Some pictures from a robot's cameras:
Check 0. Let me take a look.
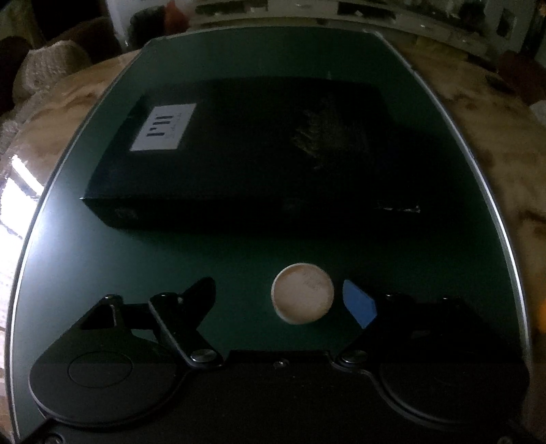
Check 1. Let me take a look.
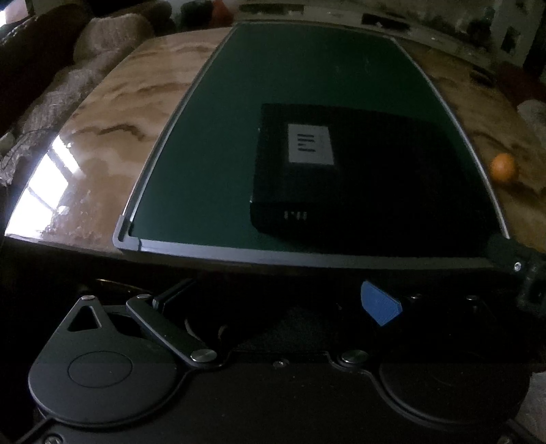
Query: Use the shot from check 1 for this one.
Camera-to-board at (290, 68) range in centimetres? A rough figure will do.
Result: Approximately 48 centimetres
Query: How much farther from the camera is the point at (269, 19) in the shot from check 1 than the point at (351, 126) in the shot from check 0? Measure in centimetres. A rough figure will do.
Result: 135 centimetres
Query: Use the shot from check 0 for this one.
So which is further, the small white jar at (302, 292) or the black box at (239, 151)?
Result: The black box
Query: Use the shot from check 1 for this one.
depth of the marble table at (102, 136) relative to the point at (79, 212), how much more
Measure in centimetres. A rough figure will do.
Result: Approximately 9 centimetres
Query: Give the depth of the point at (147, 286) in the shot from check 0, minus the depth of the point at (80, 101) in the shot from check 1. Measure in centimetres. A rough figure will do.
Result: -51 centimetres
